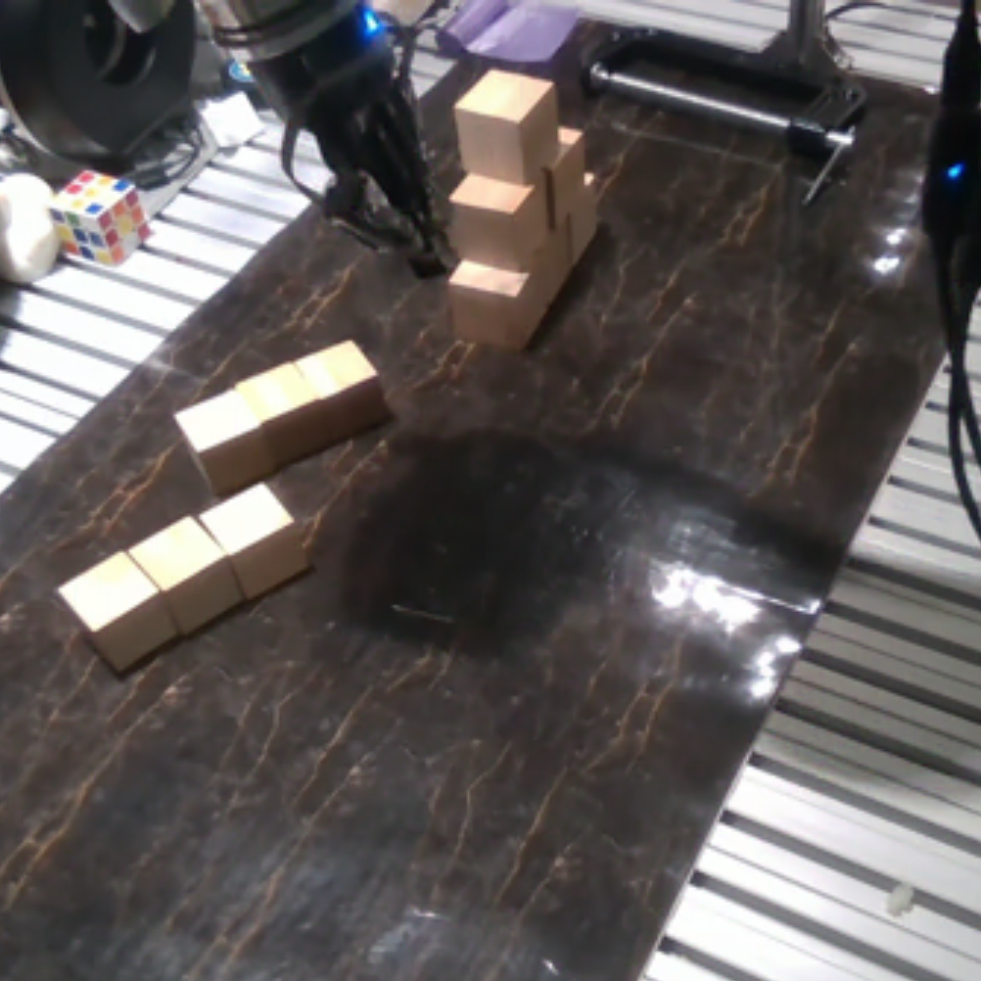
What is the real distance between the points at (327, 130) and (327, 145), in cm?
1.0
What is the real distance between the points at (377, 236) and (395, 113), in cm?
7.0
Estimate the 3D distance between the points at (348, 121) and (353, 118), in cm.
0.8
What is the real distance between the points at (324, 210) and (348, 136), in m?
0.041
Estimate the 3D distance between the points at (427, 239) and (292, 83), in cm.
13.1
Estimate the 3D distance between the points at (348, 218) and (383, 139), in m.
0.050
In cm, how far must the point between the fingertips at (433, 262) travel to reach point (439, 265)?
1.6
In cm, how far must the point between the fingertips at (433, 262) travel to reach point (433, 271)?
2.0
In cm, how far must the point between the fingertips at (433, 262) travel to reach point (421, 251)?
2.9
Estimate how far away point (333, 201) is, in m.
0.737
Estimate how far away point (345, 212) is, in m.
0.737
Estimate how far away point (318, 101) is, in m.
0.715
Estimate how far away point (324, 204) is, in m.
0.738
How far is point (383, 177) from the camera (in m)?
0.768
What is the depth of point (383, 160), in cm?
76.0
